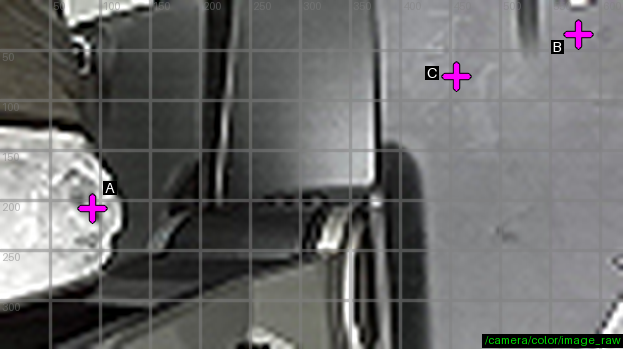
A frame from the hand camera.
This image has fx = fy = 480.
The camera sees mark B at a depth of 350mm.
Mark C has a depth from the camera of 389mm.
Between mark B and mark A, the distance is 373mm.
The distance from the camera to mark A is 320mm.
